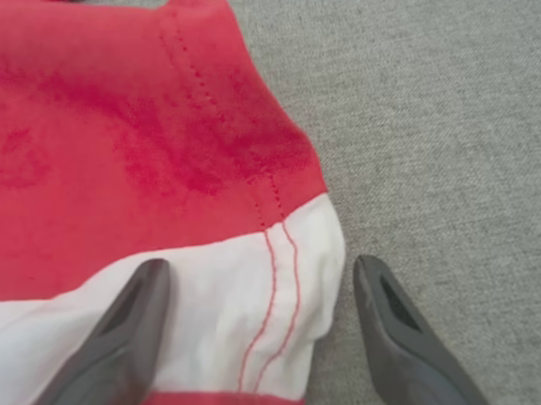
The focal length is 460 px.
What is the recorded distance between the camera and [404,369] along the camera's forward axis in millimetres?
76

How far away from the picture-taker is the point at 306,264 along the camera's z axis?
10.0 cm

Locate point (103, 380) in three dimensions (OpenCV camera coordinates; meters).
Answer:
(-0.028, 0.029, 0.074)

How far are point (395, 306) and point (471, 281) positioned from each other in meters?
0.03

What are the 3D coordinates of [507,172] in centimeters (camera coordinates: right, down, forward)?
(6.2, -0.8, 12.1)

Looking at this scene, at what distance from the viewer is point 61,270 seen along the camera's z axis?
0.12m

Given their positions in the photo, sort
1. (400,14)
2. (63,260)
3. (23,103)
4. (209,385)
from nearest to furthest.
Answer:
(209,385), (63,260), (23,103), (400,14)

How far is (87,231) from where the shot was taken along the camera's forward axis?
0.417ft

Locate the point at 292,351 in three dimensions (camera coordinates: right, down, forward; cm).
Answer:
(0.5, 3.2, 9.6)

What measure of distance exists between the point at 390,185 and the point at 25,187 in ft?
0.35

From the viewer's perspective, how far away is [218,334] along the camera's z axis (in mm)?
96

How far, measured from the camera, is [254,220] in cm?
11.2

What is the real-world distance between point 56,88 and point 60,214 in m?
0.04

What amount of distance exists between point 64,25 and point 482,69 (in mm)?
122

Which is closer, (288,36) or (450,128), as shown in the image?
(450,128)

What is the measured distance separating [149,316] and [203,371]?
0.055ft

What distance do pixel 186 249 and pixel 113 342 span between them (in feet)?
0.12

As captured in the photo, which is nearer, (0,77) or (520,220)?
(520,220)

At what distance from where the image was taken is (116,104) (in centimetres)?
13.1

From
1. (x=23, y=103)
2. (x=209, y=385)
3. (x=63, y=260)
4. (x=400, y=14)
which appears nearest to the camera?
(x=209, y=385)

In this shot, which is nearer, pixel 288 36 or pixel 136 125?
pixel 136 125

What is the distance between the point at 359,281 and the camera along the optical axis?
10.0 centimetres

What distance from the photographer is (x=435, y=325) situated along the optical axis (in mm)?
101
